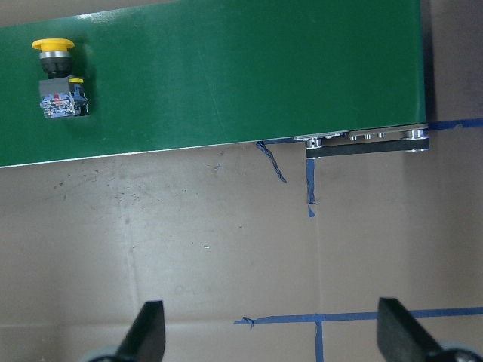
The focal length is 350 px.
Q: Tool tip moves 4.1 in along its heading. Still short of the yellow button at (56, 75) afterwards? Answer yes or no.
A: yes
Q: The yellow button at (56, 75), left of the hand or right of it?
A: Left, that's it.
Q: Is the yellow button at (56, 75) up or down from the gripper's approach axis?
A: Go up.
